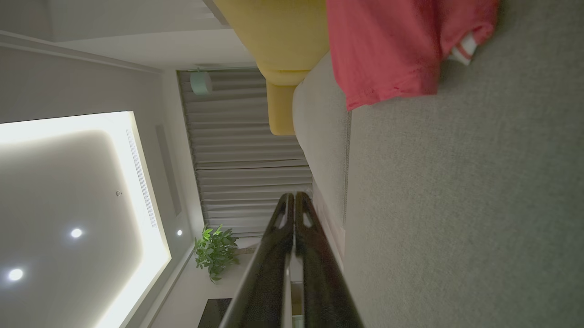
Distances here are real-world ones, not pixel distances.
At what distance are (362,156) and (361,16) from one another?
17.4cm

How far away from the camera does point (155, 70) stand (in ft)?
10.201

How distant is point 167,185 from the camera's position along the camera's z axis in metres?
3.546

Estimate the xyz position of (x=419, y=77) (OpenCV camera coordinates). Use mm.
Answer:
(80, -67, 141)

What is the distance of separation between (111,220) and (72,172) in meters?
0.667

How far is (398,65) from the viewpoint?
0.506 ft

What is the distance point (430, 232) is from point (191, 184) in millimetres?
4129

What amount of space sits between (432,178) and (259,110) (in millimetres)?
3675

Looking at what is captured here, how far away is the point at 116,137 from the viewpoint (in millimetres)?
2481

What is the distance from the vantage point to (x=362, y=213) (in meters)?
0.315

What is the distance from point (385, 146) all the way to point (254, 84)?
3.621m

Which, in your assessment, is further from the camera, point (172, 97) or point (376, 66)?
point (172, 97)

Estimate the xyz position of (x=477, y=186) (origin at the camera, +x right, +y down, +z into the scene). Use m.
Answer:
(0.110, 0.003, 0.131)

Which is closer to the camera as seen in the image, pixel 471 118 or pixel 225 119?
pixel 471 118

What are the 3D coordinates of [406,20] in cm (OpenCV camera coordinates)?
(7.3, -10.4, 14.1)

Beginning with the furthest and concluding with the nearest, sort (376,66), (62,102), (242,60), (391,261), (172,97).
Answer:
(172,97) > (242,60) > (62,102) > (391,261) > (376,66)

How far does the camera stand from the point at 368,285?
1.004ft

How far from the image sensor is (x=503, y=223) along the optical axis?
0.117m

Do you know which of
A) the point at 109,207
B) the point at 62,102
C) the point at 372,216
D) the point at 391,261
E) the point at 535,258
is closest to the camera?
the point at 535,258

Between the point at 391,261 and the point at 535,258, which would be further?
the point at 391,261

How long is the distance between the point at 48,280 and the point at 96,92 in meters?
1.798

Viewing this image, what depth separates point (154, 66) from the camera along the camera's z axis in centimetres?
293.3

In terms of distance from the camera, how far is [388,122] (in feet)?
0.750
